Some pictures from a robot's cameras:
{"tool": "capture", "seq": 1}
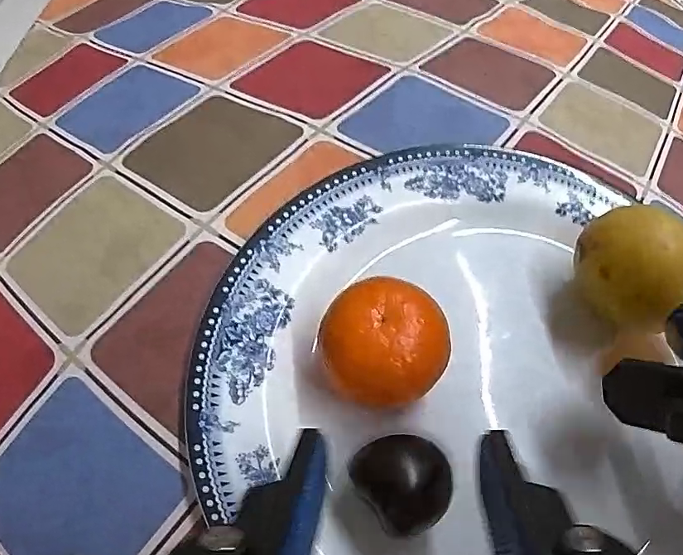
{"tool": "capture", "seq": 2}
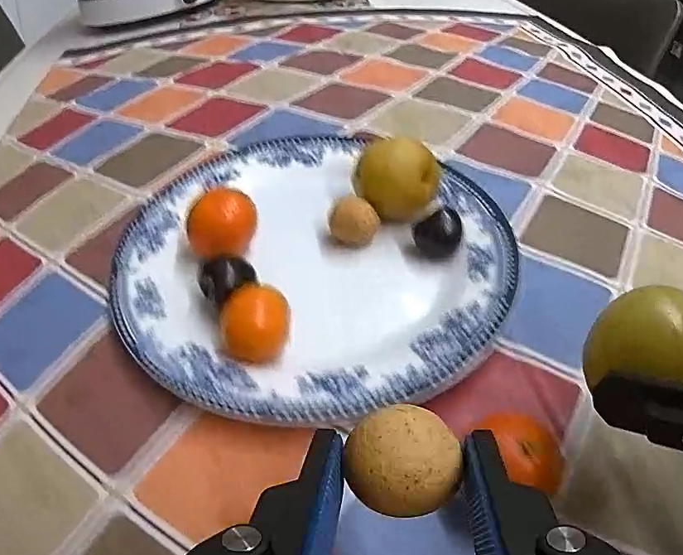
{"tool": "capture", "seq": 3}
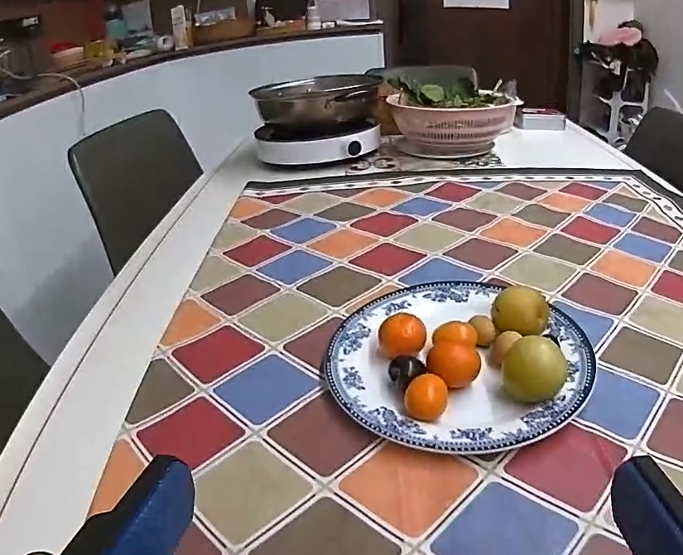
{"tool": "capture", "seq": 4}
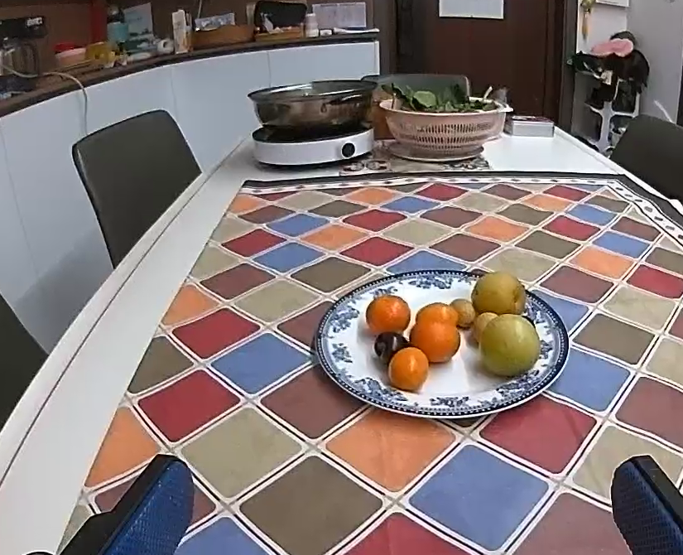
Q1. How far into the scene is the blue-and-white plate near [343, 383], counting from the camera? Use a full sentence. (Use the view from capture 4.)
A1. Looking through the camera, the blue-and-white plate near [343, 383] is about 384 mm away.

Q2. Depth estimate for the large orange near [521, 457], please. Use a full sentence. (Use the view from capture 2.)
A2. The large orange near [521, 457] sits 158 mm from the camera.

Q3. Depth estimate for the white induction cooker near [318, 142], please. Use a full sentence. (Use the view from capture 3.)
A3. Measured from the camera, the white induction cooker near [318, 142] is 892 mm away.

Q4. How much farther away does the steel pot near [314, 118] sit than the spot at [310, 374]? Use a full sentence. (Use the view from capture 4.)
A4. Subtracting the depth of the spot at [310, 374] from that of the steel pot near [314, 118] gives 512 mm.

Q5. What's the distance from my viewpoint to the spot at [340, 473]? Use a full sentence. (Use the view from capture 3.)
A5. In camera coordinates, the spot at [340, 473] has a depth of 321 mm.

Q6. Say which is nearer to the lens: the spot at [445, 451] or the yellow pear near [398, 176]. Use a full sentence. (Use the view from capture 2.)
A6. The spot at [445, 451] and the yellow pear near [398, 176] differ in depth, and the closer of them is the spot at [445, 451].

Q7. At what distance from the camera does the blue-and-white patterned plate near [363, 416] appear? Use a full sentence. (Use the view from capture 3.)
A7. From the lens, the blue-and-white patterned plate near [363, 416] is about 350 mm away.

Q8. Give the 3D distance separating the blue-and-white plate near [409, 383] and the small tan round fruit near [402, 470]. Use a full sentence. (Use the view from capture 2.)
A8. The straight-line distance between the blue-and-white plate near [409, 383] and the small tan round fruit near [402, 470] is 104 mm.

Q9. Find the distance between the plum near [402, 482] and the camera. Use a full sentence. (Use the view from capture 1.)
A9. The estimated depth of the plum near [402, 482] from the camera is 126 mm.

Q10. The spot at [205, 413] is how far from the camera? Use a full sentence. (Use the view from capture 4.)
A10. Measured from the camera, the spot at [205, 413] is 384 mm away.

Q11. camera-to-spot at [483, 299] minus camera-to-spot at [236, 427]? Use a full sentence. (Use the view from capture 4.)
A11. How much farther the spot at [483, 299] is than the spot at [236, 427] from the camera: 73 mm.

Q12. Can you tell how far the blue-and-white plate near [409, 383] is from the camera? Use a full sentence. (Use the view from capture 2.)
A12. From the look of it, the blue-and-white plate near [409, 383] is 204 mm from the camera.

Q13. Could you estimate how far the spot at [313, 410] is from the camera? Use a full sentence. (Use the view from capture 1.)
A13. The picture puts the spot at [313, 410] at a depth of 158 mm.

